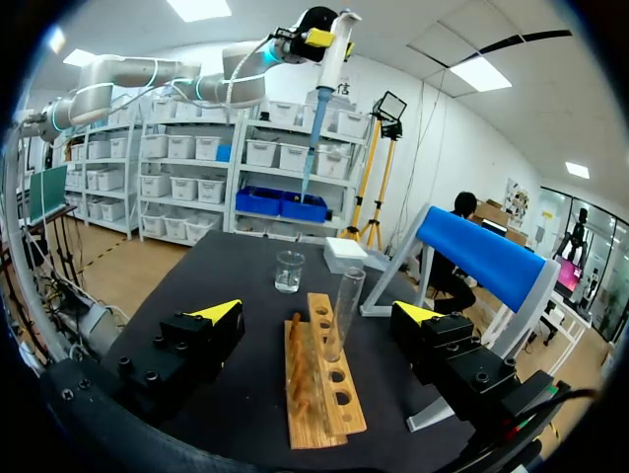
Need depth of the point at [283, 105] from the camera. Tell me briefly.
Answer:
The point at [283, 105] is at a depth of 1.63 meters.
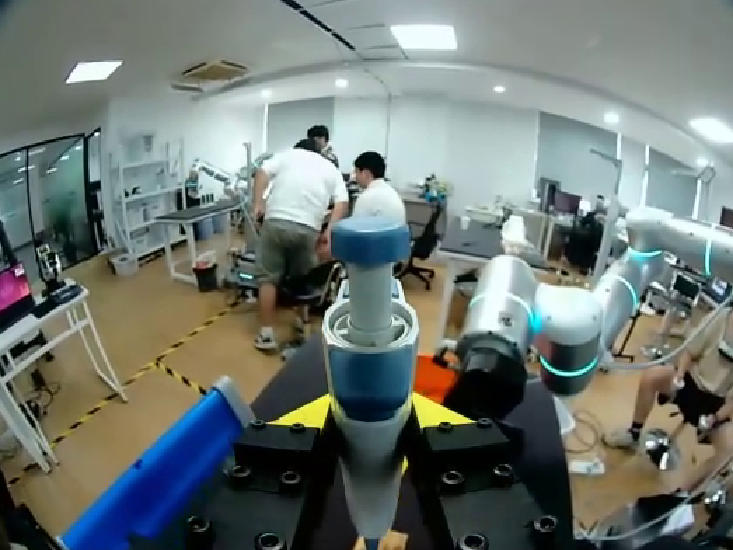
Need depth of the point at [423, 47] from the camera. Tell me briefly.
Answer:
The point at [423, 47] is at a depth of 2.39 meters.
